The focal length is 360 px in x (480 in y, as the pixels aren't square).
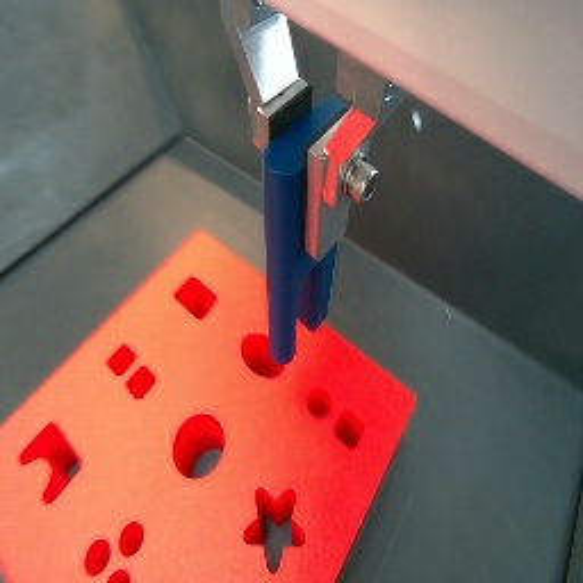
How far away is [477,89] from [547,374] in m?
0.341

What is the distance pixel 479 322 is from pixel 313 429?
205 millimetres

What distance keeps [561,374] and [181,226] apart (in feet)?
1.335

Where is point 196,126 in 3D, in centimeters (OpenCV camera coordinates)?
(-12.4, -17.5, 50.1)

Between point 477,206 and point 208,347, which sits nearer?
point 208,347

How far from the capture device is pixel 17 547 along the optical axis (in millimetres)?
215

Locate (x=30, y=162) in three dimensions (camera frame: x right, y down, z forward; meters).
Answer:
(-0.301, -0.114, 0.416)

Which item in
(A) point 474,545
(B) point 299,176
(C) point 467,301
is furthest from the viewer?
(C) point 467,301

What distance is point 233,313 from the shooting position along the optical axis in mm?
300

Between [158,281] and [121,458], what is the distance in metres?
0.121

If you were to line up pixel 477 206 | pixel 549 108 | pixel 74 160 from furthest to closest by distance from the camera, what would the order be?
pixel 74 160, pixel 477 206, pixel 549 108

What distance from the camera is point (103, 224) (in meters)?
0.432

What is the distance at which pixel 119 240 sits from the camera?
16.42 inches

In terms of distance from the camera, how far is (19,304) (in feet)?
1.223

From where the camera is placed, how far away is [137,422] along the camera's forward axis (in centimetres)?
25.4

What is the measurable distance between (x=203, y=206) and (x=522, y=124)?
413 mm

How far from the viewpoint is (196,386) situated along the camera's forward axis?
26.7cm

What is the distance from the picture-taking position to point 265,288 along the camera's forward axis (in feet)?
1.029

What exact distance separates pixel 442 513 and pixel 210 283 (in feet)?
0.765

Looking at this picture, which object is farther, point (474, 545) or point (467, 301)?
point (467, 301)

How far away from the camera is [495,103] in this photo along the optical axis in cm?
6.3

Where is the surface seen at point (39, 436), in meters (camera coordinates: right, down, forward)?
(-0.175, 0.078, 0.251)

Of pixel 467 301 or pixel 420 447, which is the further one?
pixel 467 301
